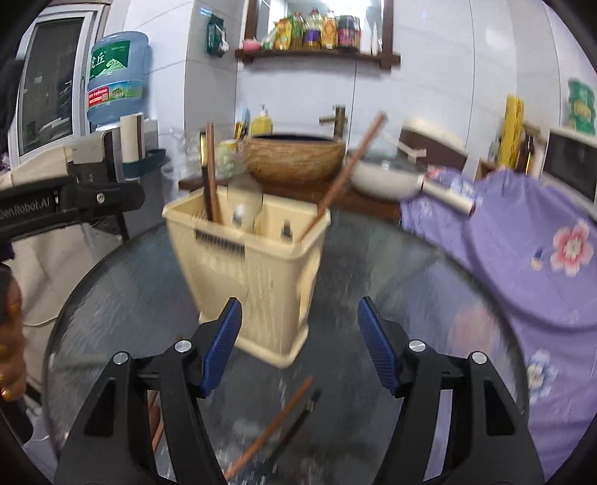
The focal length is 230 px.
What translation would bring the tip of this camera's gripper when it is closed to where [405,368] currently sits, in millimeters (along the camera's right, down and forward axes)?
(36, 8, -64)

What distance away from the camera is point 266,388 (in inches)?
7.87

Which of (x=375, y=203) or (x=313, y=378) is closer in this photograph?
(x=313, y=378)

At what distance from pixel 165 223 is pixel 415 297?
1.807ft

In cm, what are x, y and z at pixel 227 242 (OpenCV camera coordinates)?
(-5.2, 0.1, 16.2)

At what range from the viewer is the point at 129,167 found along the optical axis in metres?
0.61

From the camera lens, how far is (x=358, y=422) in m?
0.17

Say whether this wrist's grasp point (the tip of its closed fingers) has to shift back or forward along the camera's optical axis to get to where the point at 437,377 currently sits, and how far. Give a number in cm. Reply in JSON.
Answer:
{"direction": "back", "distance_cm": 7.5}

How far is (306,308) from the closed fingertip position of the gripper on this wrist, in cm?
9.4

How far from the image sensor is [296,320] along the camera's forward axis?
0.20 meters

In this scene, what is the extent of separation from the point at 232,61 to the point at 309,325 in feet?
3.91

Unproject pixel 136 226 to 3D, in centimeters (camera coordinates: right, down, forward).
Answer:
(-66.8, -5.8, 77.4)

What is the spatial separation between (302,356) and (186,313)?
0.538ft

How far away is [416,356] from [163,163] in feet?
3.13

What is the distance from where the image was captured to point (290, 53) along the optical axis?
0.79m

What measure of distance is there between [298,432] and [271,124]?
3.736 ft

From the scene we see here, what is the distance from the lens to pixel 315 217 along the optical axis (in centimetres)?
19.3

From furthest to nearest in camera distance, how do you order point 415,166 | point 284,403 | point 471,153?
point 471,153 > point 415,166 > point 284,403

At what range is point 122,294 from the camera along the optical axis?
0.928ft

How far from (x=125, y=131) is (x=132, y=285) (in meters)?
0.58

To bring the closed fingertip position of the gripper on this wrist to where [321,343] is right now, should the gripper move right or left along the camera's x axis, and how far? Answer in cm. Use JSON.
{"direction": "right", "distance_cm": 2.7}

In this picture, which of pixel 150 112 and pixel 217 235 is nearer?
pixel 217 235

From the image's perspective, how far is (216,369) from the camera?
0.07 meters

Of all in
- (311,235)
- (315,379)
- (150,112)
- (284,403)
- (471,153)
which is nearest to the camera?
(311,235)

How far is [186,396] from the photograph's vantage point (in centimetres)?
5.0

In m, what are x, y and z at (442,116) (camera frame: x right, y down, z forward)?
(0.676, -0.584, 0.806)

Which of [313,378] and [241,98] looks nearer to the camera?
[313,378]
